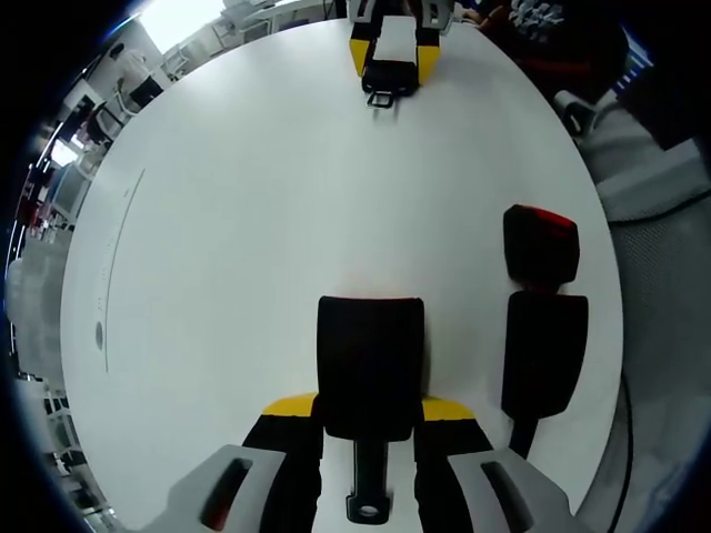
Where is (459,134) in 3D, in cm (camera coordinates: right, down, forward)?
(7.6, -12.1, 15.4)

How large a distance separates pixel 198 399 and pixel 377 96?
29.9 centimetres

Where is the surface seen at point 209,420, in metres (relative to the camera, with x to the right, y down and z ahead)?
(-0.120, 0.105, 0.128)

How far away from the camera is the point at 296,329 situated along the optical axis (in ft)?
0.446

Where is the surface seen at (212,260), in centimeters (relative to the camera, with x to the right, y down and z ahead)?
(-11.5, -1.7, 15.0)

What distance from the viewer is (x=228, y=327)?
0.140m

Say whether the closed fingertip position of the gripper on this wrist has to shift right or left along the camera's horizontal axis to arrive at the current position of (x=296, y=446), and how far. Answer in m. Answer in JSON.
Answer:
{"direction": "left", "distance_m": 0.026}

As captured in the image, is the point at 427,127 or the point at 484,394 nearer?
the point at 484,394

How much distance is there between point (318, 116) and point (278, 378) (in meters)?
0.212

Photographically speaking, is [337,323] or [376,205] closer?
[337,323]

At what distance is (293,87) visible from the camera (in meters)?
0.184

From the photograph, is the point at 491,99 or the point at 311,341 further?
the point at 491,99

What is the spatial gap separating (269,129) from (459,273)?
0.203m

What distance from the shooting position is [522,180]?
0.468ft

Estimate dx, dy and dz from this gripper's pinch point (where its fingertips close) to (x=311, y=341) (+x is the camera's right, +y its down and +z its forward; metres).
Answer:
(-0.036, -0.024, 0.018)

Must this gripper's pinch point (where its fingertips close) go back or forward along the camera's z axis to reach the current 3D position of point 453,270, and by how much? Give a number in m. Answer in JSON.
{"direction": "forward", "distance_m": 0.019}

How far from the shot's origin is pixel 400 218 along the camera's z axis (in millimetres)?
143

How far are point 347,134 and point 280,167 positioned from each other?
0.192ft

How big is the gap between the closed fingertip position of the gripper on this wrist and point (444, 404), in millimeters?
42

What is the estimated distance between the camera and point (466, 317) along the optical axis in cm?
12.9

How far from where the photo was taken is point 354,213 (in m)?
0.146

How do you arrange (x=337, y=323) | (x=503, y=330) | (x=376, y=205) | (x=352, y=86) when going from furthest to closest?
(x=352, y=86), (x=376, y=205), (x=503, y=330), (x=337, y=323)

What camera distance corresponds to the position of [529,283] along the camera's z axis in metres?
0.123

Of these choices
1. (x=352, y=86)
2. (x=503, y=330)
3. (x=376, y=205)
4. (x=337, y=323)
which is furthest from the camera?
(x=352, y=86)

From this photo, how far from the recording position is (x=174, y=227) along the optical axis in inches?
6.38

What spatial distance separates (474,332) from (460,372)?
2.5 cm
